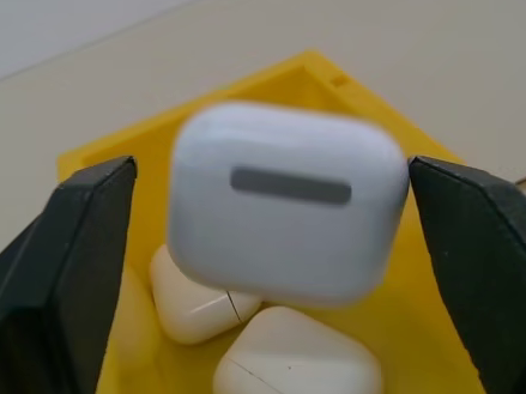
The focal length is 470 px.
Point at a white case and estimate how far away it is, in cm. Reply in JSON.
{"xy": [289, 200], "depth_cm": 9.2}
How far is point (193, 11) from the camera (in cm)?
51.1
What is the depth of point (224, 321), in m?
0.177
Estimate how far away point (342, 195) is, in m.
0.090
